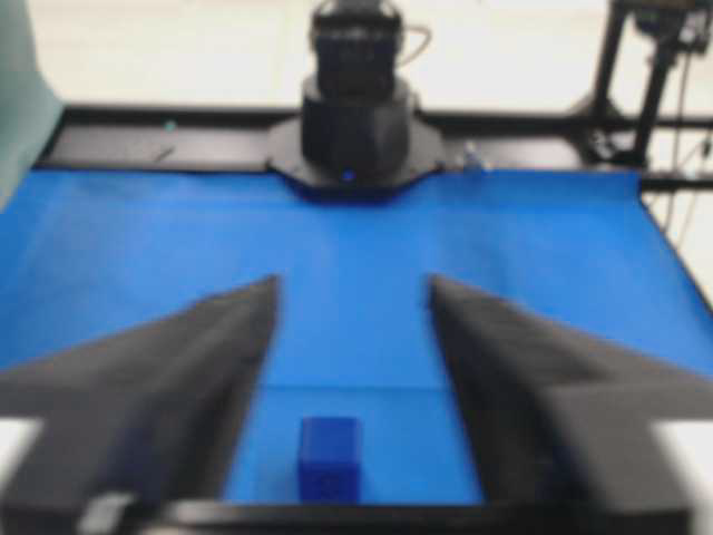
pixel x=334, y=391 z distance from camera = 52.4 centimeters
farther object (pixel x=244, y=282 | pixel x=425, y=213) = Pixel x=425, y=213
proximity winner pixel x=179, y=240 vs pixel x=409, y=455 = Pixel x=409, y=455
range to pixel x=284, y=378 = 53.7 centimeters
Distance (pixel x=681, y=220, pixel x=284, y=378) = 45.6 centimeters
